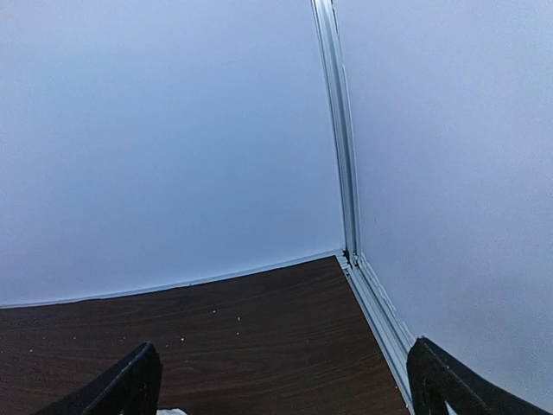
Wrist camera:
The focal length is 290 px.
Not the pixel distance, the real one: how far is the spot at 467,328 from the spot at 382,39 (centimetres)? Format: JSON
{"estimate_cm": 34.9}
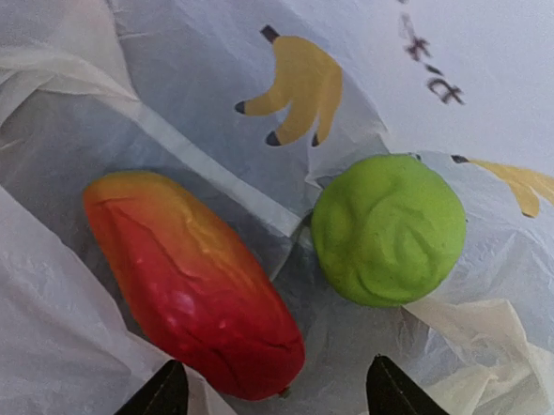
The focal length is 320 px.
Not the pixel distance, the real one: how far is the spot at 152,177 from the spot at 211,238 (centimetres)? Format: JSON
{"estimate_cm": 3.7}
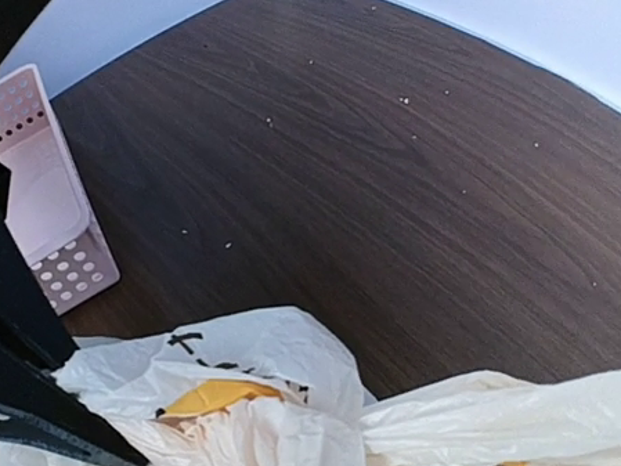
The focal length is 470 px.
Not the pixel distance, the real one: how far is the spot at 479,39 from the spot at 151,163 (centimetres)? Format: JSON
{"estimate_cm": 42.0}
